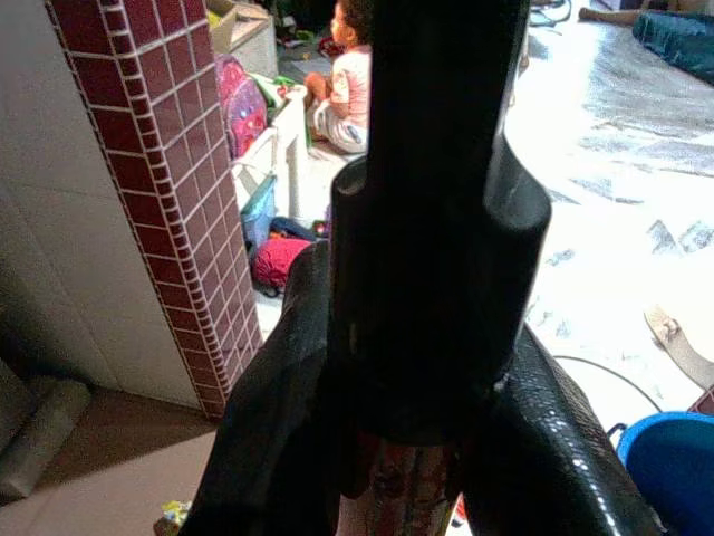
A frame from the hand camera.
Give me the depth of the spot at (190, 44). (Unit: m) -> Approximately 0.512 metres
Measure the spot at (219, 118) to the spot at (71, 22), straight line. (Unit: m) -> Approximately 0.211 metres
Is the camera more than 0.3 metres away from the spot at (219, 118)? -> Yes
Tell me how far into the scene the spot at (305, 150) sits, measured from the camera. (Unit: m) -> Approximately 1.137 metres
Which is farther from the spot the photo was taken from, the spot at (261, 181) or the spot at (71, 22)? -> The spot at (261, 181)
